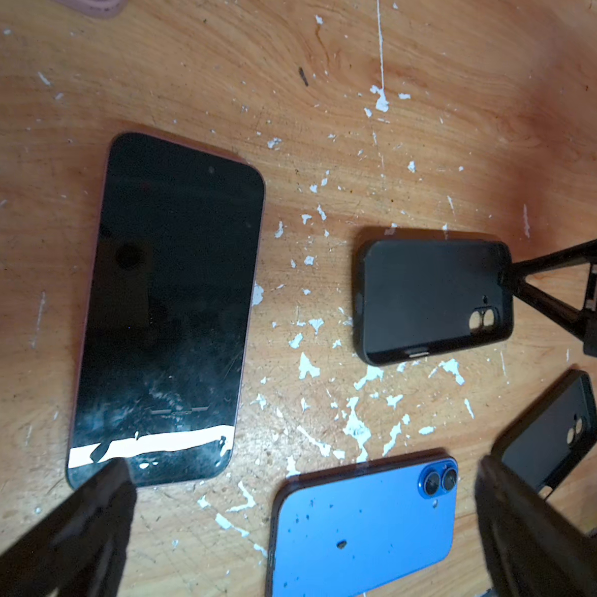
Swinging the camera right or left: which one points it more at the black case at pixel (431, 299)?
A: left
B: right
B
Suppose I mirror this picture across its vertical axis. Would the black case at pixel (431, 299) then appear on the right or left?
A: left
B: right
A
